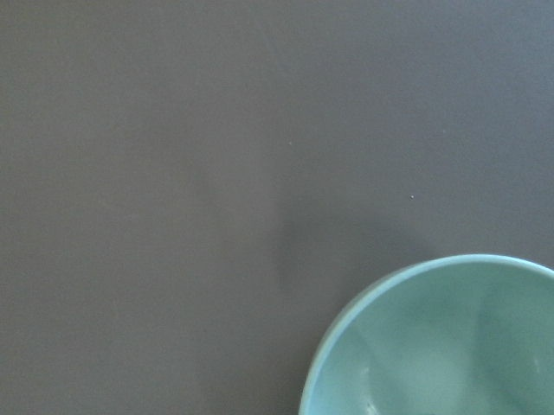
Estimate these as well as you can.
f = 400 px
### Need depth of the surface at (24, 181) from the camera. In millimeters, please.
190 millimeters

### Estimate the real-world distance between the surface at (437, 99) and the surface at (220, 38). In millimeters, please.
109 millimeters

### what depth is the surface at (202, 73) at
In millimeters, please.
192 millimeters

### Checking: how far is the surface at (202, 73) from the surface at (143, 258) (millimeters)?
93 millimeters

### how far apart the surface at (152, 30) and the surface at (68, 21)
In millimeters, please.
40 millimeters

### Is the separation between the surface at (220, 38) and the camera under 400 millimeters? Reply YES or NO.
YES

